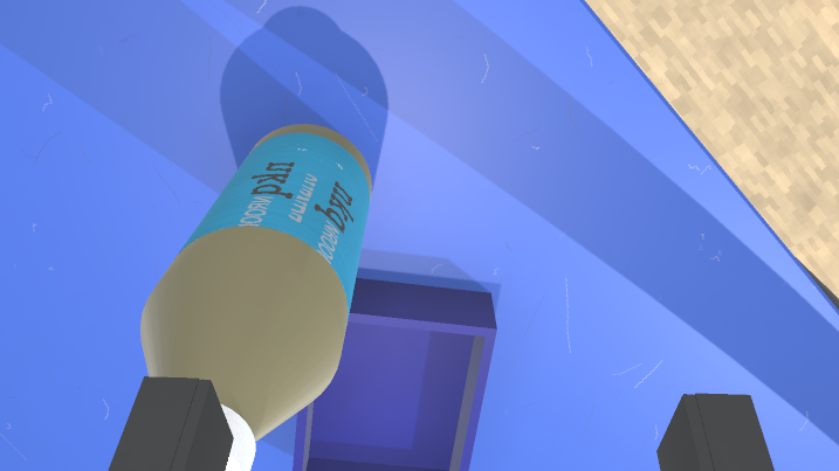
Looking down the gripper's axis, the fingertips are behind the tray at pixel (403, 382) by 153 millimetres.
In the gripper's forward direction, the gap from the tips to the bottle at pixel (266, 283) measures 70 millimetres.
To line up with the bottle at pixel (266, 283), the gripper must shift left.
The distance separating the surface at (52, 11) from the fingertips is 294 millimetres.
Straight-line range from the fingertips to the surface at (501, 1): 239 millimetres.
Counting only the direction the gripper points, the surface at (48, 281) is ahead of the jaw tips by 170 millimetres.
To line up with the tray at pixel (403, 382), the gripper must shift left.
